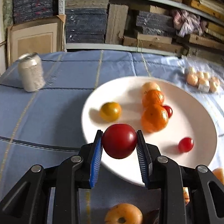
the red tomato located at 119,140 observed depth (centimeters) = 10
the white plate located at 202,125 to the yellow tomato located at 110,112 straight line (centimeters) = 19
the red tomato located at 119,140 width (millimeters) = 29
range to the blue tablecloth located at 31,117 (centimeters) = 23
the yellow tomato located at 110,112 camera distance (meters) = 0.22
